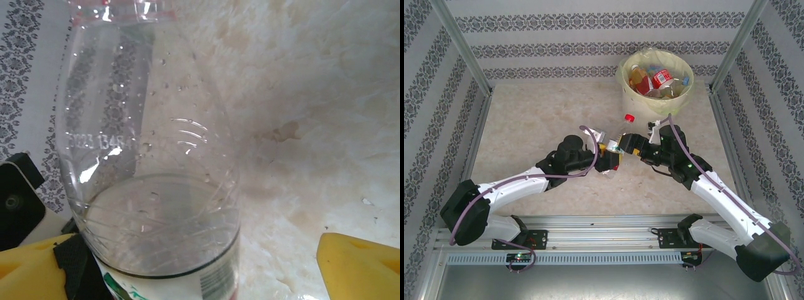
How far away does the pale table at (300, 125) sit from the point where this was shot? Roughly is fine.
32 centimeters
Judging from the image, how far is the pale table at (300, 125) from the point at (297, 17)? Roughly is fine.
16 centimeters
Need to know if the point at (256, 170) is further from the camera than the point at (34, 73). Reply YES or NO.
NO
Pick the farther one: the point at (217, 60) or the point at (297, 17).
the point at (217, 60)
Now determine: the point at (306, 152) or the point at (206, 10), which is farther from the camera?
the point at (206, 10)
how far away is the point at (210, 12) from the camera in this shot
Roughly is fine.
54 centimeters
